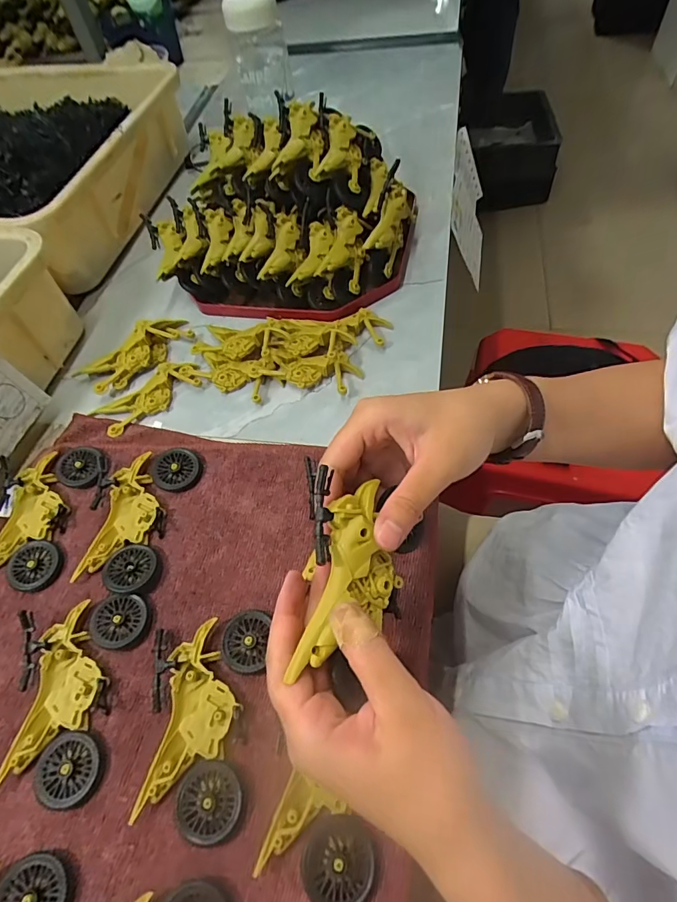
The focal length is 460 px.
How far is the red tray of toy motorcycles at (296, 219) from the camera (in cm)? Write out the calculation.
Edges: (145, 219), (416, 219)
Actual size ≈ 28.4 cm
Size in pixels = 416 - 145 = 271 px
Depth = focal length × actual size / size in pixels = 460 × 28.4 / 271 = 48.2 cm
